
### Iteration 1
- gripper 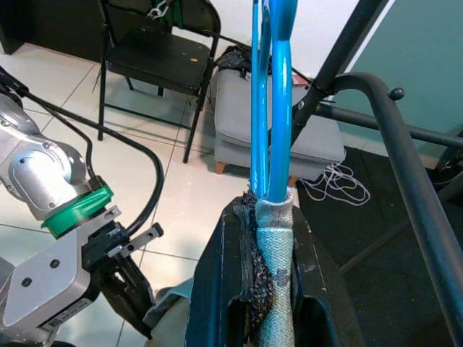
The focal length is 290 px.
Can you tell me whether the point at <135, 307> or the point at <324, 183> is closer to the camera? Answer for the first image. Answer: the point at <135, 307>

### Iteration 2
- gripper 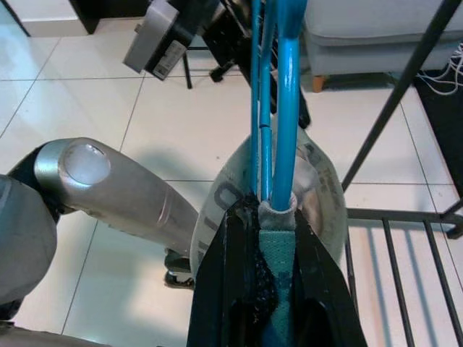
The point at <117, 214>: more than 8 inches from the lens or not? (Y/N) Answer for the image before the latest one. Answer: Y

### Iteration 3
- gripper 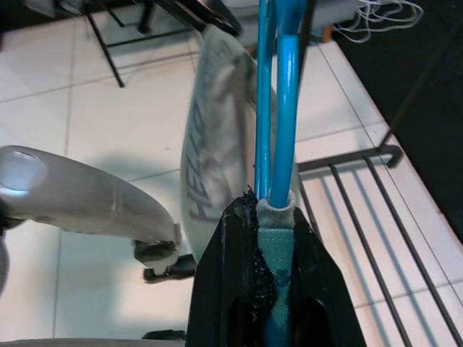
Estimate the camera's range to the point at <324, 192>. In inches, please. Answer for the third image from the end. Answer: 54.4 inches
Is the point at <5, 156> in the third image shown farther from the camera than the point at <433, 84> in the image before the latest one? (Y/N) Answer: N
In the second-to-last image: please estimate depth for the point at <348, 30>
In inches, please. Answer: 33.8 inches
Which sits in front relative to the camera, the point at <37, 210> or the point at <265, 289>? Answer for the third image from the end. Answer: the point at <265, 289>
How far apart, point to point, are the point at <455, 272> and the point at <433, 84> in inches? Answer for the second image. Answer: 28.0 inches
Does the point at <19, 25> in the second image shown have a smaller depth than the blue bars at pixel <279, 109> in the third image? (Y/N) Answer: N
